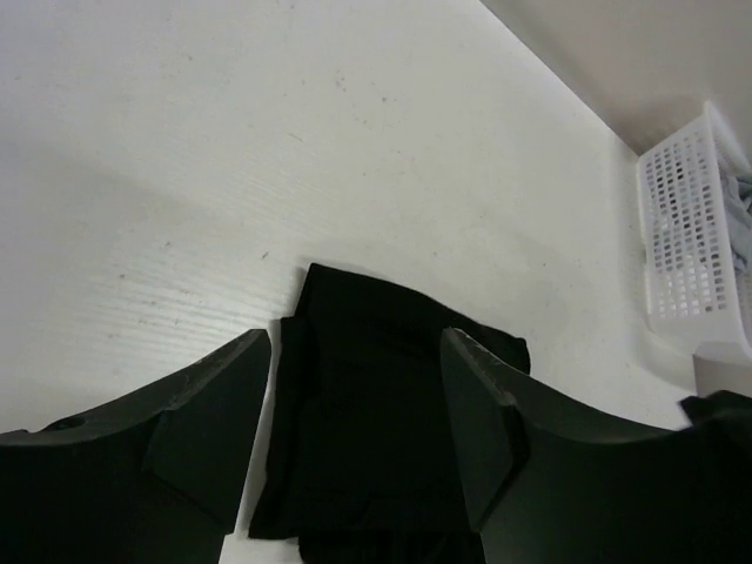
The black cloth near [364, 475] lies roughly 16 centimetres from the fingertips.
